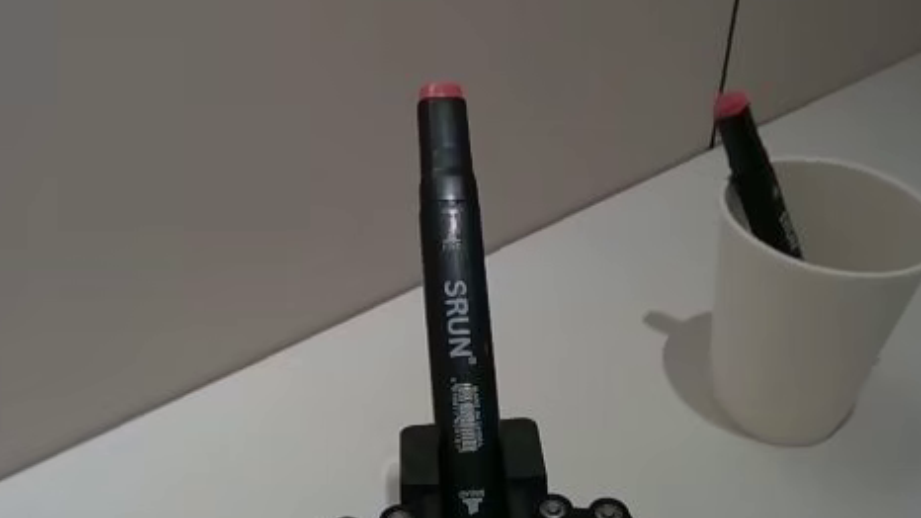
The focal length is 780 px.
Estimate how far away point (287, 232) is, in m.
0.383
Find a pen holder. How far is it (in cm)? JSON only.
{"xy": [803, 327], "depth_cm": 31.0}
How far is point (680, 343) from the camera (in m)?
0.418
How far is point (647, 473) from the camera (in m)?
0.345
